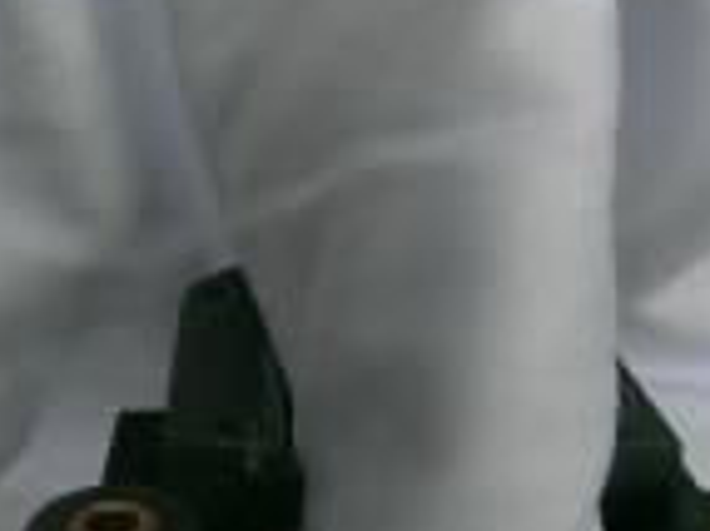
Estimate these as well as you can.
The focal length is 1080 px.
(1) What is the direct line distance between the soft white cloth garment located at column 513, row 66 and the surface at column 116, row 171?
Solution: Somewhere around 6.2 centimeters.
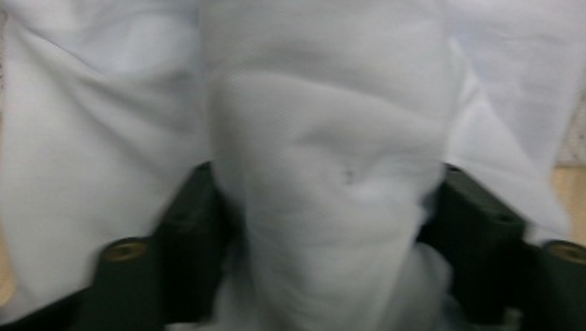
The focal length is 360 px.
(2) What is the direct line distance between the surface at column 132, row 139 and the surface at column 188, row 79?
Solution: Somewhere around 2.3 centimeters.
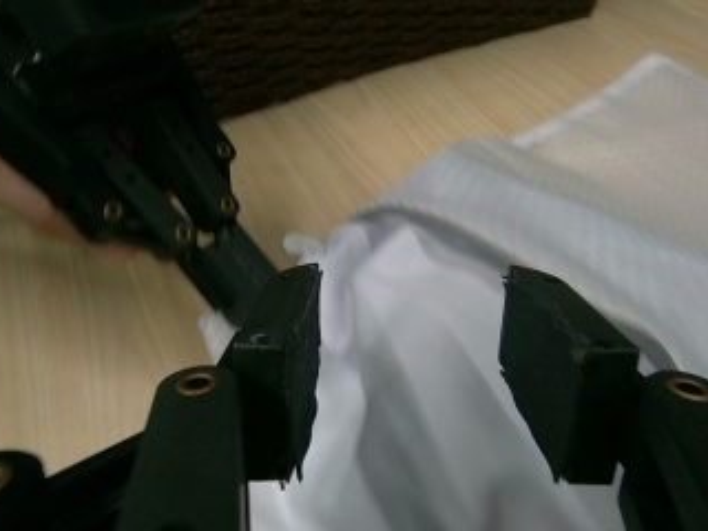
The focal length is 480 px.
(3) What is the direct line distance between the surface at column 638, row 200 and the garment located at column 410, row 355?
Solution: Somewhere around 16.2 centimeters.
